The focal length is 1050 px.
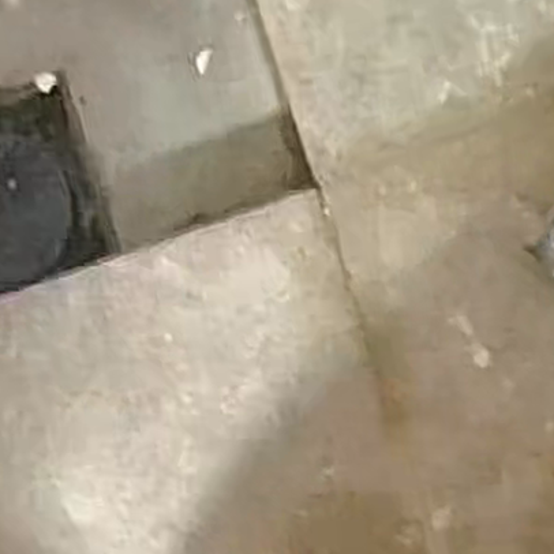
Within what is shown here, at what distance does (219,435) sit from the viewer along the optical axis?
0.411 m

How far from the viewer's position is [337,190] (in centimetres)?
41.2

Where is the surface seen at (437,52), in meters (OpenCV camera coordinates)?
(0.059, -0.084, 0.409)

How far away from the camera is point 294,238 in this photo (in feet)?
1.357

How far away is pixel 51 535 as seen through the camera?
1.362 ft

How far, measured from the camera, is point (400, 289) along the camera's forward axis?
407 mm

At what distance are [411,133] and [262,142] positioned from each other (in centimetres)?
11.6

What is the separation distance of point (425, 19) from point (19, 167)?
8.58 inches

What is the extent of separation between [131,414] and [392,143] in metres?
0.146

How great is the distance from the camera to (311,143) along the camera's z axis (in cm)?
41.5

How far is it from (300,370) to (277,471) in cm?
4.1

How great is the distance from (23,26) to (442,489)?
0.302m

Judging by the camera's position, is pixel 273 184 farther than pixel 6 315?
Yes

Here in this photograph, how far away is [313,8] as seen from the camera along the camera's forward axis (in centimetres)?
41.3

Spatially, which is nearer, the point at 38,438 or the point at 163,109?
the point at 38,438

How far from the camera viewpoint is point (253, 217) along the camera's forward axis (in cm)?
41.9

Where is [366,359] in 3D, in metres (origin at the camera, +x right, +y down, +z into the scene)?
(0.034, 0.032, 0.408)

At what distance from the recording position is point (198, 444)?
412 mm

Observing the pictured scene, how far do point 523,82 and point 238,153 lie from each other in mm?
151

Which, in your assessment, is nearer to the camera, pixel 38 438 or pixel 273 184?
pixel 38 438

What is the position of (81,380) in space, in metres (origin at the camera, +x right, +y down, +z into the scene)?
(-0.079, 0.042, 0.419)
